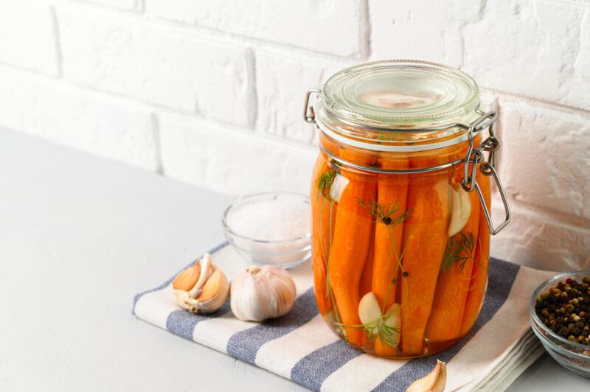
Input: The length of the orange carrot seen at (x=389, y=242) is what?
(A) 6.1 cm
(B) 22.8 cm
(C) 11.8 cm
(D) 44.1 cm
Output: C
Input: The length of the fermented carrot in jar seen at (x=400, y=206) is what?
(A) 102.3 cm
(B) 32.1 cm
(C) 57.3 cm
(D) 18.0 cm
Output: D
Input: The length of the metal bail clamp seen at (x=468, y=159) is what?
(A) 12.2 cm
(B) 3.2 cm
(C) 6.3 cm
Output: A
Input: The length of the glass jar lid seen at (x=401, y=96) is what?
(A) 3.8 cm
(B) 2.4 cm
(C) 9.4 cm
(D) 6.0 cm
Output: C
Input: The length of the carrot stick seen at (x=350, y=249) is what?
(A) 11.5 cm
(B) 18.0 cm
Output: A
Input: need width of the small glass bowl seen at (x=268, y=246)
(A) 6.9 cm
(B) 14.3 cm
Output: A
